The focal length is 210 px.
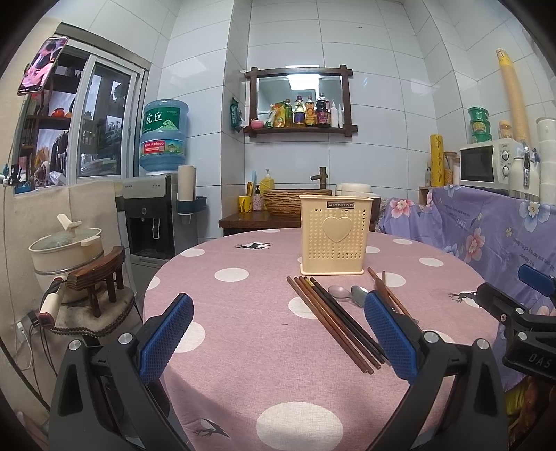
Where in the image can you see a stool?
(93,319)

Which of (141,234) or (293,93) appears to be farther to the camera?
(293,93)

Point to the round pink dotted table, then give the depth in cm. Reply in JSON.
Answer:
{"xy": [243, 346], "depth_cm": 22.0}

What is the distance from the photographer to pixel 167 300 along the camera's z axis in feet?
1.007

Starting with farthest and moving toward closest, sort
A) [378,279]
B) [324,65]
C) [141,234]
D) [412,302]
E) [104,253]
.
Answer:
[324,65]
[141,234]
[104,253]
[378,279]
[412,302]

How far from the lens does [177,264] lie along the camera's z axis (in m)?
0.465

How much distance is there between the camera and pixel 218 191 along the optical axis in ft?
3.633

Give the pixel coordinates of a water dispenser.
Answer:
(153, 215)

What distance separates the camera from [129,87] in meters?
0.791

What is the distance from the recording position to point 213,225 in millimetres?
1155

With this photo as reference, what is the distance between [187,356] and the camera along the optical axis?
193 mm

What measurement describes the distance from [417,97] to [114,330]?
6.865 feet

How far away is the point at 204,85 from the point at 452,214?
158.1 centimetres

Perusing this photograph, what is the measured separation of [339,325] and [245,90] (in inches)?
63.30

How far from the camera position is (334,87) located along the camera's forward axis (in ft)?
4.042

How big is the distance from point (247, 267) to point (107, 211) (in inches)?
34.74

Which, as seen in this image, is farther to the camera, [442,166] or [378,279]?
[442,166]

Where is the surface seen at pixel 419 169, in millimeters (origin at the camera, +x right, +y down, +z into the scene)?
(1030, -466, 1259)

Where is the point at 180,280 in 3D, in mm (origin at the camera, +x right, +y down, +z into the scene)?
(-197, 95, 387)

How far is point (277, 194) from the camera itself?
3.456ft

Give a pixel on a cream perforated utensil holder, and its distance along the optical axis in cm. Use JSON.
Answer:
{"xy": [334, 235], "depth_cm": 39.3}
